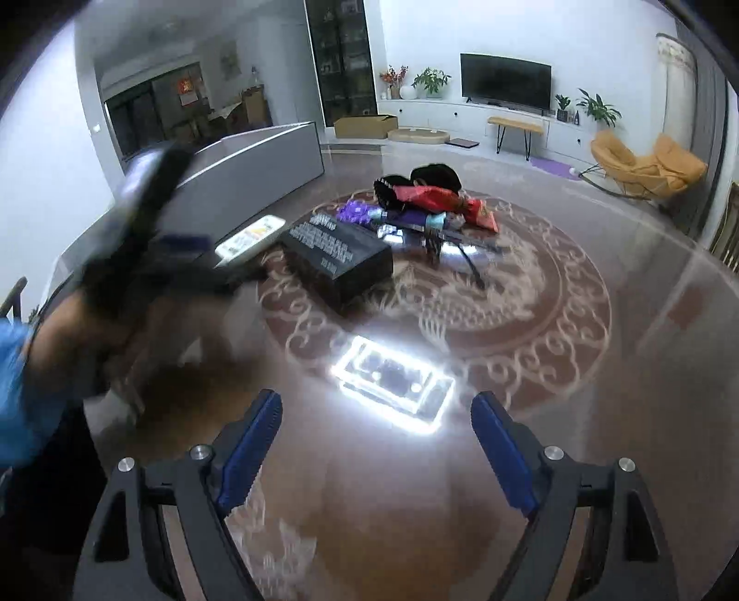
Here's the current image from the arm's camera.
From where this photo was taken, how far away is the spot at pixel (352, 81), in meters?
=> The camera is 2.471 m from the spot at pixel (352, 81).
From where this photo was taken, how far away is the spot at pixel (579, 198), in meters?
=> The camera is 0.344 m from the spot at pixel (579, 198).
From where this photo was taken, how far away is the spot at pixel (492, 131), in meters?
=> The camera is 2.130 m from the spot at pixel (492, 131).
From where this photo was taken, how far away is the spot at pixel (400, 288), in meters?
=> The camera is 0.240 m from the spot at pixel (400, 288).
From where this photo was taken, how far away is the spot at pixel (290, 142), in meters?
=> The camera is 0.373 m from the spot at pixel (290, 142).
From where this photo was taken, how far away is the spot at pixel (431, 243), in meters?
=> The camera is 0.263 m from the spot at pixel (431, 243).
